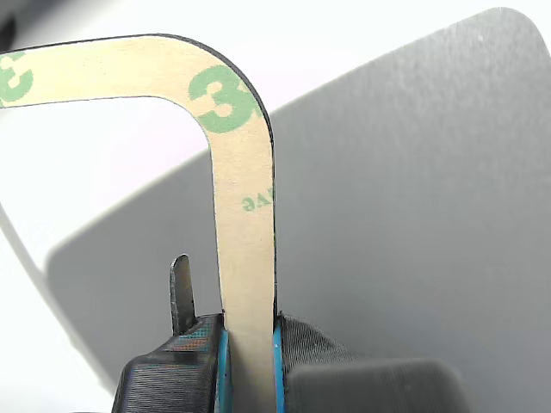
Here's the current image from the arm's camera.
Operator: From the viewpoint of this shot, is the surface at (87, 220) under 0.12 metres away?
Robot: no
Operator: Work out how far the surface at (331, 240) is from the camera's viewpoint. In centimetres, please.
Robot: ~23.9 centimetres
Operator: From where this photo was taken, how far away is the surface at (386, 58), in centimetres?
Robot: ~21.7 centimetres
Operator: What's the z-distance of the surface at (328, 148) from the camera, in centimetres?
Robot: ~22.9 centimetres
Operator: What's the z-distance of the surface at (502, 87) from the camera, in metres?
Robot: ~0.214 metres
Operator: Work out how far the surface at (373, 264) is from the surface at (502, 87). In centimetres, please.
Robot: ~9.0 centimetres
